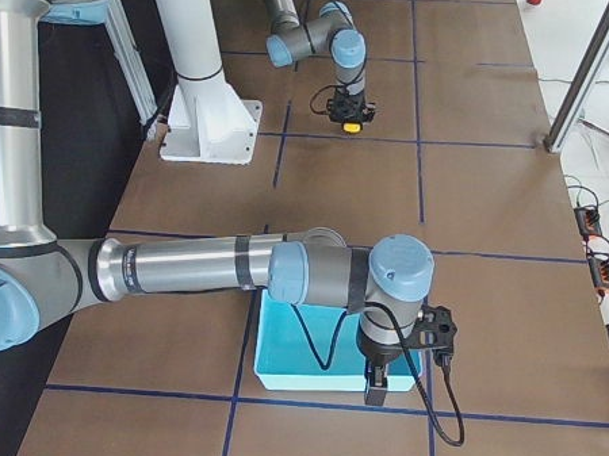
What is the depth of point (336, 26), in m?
1.208
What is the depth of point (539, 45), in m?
1.931
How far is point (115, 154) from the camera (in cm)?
150.5
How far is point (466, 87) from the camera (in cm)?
162.2
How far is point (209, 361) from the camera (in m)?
1.067
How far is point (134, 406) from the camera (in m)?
1.015
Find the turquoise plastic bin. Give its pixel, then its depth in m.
(299, 348), 1.073 m
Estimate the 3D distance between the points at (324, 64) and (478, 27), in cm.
60.3
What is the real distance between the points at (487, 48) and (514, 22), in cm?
21.6
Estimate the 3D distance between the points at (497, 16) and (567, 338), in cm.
132.6
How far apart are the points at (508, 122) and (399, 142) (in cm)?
34.9
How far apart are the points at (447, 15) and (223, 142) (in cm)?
103.3
